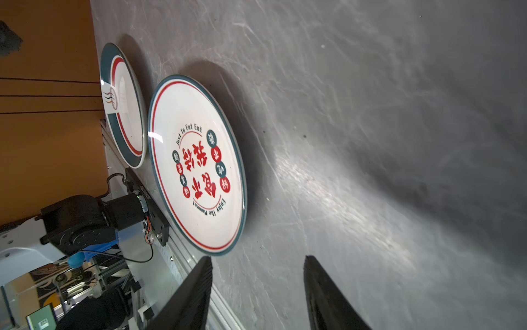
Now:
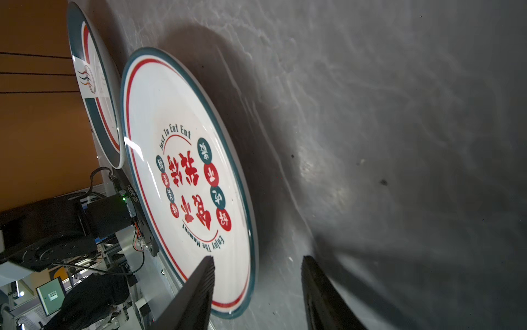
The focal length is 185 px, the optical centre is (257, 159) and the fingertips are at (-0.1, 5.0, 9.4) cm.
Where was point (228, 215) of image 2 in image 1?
[228, 180]
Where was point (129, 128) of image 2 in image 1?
[153, 130]
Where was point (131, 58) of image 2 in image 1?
[163, 81]
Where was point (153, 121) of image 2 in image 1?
[172, 124]
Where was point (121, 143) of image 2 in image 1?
[144, 143]
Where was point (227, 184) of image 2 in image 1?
[227, 158]
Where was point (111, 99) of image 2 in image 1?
[140, 110]
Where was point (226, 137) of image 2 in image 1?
[227, 122]
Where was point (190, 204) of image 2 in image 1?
[199, 182]
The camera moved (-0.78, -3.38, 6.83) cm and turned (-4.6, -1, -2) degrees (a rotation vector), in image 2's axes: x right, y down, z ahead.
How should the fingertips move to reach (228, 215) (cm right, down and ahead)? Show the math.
Match in image 1: (228, 180)
Lens distortion: small
Without the rotation = (228, 180) rotated by (4.6, 1, 2) degrees = (231, 164)
Parallax in y = 164 - 215 = -51 px
Pixels from centre = 164 - 159 = 5 px
Depth = (focal length × move down - pixels from centre × move ahead) / parallax = (185 × (-3.38) - 5 × 6.83) / (-51) = (-625.3 - 34.15) / (-51) = -659.45 / (-51) = 12.9 cm
Right of the camera ≈ -2.0 cm
Down from the camera ≈ 3.6 cm
From the fingertips = (right, down, depth) - fingertips = (-2.0, 3.6, 12.9) - (-0.1, 5.0, 9.4) = (-1.9, -1.4, 3.5) cm
Between the fingers? no
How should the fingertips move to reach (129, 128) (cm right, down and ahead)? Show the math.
Match in image 1: (153, 130)
Lens distortion: small
Without the rotation = (153, 130) rotated by (4.6, 1, 2) degrees = (157, 111)
Parallax in x = 157 - 129 = 28 px
Pixels from centre = 157 - 257 = -100 px
Depth = (focal length × move right - pixels from centre × move ahead) / parallax = (185 × (-0.78) - (-100) × 6.83) / 28 = (-144.3 - (-683)) / 28 = 538.7 / 28 = 19.2 cm
Right of the camera = (x - centre x) × depth / focal length = (129 - 257) × 19.2 / 185 = -13.3 cm
Down from the camera = (y - centre y) × depth / focal length = (128 - 159) × 19.2 / 185 = -3.2 cm
From the fingertips = (right, down, depth) - fingertips = (-13.3, -3.2, 19.2) - (-0.1, 5.0, 9.4) = (-13.2, -8.2, 9.8) cm
Between the fingers? no
